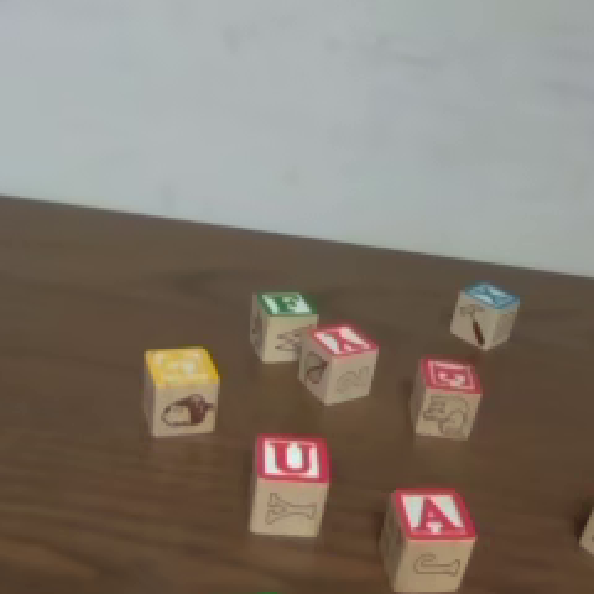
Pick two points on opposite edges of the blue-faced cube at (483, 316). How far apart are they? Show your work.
Physical size ≈ 4.0 cm
Edge pixels: (470, 343), (498, 288)
Size in pixels = √((498 - 470)² + (343 - 288)²) = 62 px
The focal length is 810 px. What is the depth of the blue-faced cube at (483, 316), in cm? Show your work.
Distance from the camera = focal length · physical size / size in pixels = 810 · 4.0 / 62 = 52.3 cm
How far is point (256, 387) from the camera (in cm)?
43.3
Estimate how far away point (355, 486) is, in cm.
38.0
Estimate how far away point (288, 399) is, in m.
0.43
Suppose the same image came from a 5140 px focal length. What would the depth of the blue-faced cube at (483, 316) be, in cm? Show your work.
Distance from the camera = focal length · physical size / size in pixels = 5140 · 4.0 / 62 = 331.6 cm
